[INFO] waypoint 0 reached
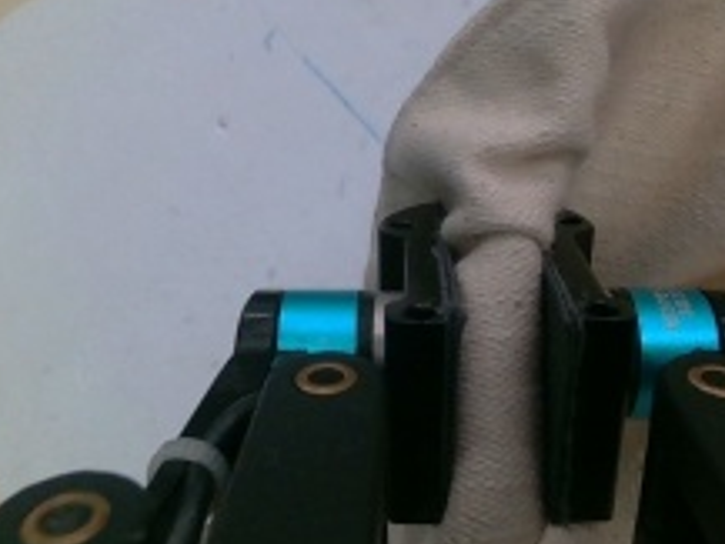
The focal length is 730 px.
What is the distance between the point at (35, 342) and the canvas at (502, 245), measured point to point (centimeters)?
16.5cm.
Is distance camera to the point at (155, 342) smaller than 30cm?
Yes.
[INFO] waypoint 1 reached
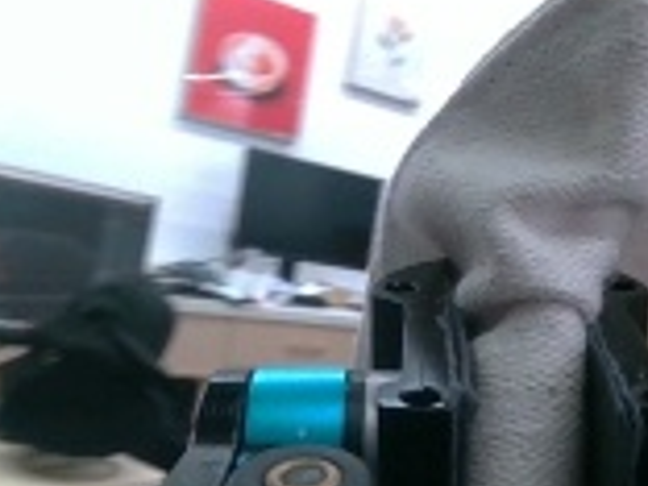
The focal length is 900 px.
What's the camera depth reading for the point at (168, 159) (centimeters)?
312.8cm.
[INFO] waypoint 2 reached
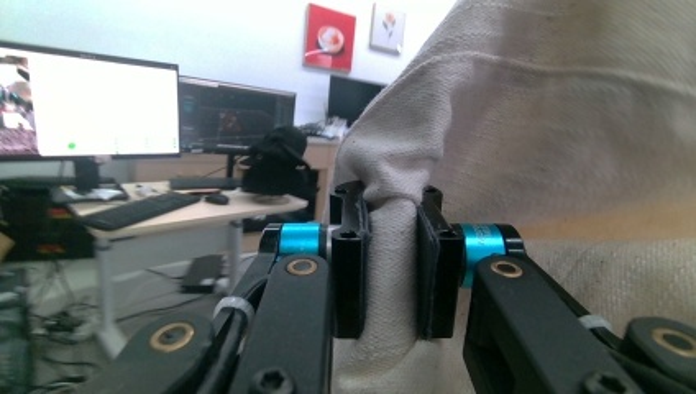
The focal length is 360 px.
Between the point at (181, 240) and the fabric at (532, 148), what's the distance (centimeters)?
178.9cm.
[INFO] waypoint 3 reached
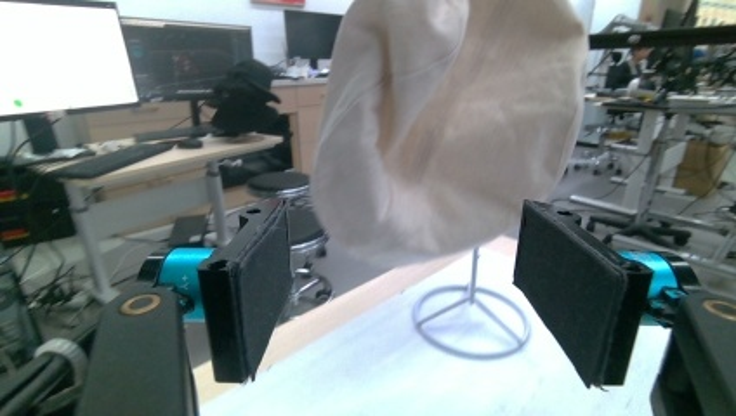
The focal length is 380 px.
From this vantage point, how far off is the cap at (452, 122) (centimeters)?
28.3cm.
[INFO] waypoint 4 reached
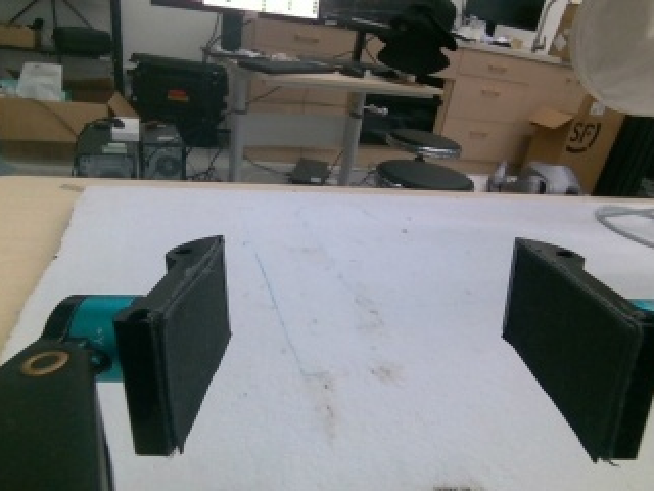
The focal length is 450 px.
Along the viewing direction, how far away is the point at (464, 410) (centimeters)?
21.7cm.
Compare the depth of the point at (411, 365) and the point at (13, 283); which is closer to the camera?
The point at (411, 365).
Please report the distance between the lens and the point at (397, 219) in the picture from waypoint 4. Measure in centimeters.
43.0cm.
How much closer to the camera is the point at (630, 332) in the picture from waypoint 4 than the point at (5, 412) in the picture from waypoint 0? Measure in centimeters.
13.9cm.
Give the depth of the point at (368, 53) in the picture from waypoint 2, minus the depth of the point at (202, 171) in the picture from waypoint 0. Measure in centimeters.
309.5cm.
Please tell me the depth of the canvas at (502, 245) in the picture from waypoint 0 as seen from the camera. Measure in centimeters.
9.5cm.
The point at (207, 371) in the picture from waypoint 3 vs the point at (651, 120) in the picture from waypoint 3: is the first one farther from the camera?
No.
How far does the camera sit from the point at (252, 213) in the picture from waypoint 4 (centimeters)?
39.1cm.
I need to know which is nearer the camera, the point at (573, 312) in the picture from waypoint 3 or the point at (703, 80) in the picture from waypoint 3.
The point at (573, 312) in the picture from waypoint 3.
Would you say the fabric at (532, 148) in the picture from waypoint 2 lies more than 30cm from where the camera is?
No.
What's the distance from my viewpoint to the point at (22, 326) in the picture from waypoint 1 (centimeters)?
172.8cm.
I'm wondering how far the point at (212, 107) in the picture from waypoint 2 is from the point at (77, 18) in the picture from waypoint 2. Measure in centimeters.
127.8cm.
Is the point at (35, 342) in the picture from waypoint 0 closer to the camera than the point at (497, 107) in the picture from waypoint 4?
Yes.
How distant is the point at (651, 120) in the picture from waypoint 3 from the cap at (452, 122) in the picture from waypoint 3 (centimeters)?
240.4cm.
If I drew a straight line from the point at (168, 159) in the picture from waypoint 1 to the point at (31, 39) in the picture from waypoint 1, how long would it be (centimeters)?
56.3cm.
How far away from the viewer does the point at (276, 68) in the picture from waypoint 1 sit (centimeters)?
338.0cm.
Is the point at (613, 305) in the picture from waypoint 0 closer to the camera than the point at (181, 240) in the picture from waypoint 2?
Yes.
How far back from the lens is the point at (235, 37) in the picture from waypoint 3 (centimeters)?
171.4cm.
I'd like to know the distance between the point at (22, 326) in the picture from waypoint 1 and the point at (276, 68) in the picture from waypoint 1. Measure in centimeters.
187.2cm.
